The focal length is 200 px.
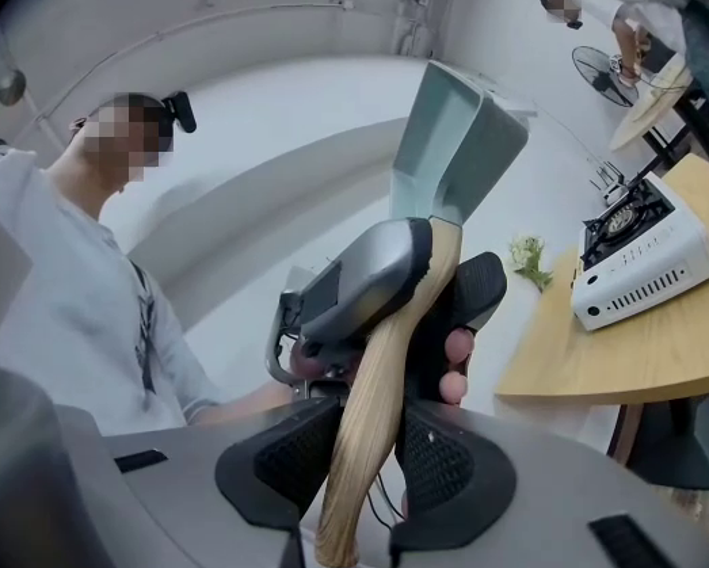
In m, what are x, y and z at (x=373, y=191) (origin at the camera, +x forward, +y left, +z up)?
(0.623, -0.058, 0.293)

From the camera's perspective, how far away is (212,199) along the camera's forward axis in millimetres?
395

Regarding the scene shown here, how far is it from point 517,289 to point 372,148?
2.113ft

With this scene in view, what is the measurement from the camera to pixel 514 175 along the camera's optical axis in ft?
2.70

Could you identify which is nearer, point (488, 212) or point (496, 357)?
point (496, 357)

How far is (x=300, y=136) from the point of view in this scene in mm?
482

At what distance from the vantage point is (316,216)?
56.1 cm

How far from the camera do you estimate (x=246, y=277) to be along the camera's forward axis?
1.553 feet

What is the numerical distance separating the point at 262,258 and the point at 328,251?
170mm

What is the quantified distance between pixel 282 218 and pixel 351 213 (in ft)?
0.64

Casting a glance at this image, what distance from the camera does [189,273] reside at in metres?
0.47

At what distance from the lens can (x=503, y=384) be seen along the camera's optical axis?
0.36 meters

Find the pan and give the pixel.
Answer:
(458, 137)

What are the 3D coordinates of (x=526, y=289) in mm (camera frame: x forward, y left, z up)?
(517, -530, -9)

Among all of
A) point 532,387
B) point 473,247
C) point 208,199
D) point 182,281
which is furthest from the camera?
point 473,247

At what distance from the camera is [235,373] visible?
0.38m

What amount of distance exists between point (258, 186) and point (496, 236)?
28.76 inches

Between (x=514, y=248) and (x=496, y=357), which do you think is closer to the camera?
(x=496, y=357)
